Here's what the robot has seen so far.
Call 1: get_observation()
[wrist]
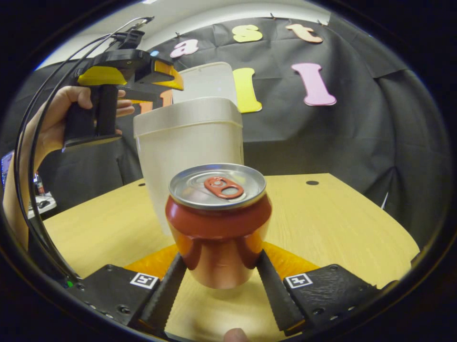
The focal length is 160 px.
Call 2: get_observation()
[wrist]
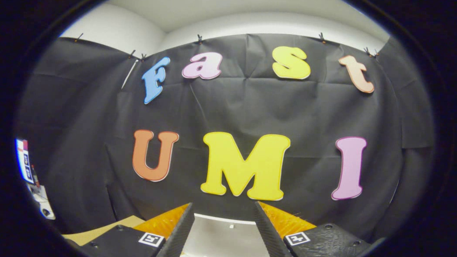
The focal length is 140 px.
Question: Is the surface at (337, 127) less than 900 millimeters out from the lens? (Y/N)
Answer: Y

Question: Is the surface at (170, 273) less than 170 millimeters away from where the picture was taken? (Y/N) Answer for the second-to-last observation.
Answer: Y

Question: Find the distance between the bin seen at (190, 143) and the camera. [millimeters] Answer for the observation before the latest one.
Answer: 233 millimeters

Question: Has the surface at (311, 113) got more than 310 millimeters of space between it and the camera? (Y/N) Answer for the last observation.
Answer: Y

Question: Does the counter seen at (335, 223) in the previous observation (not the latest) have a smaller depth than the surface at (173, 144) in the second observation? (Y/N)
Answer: Y

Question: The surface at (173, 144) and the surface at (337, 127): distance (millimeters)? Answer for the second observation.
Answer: 739 millimeters

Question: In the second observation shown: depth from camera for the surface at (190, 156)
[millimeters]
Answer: 583 millimeters

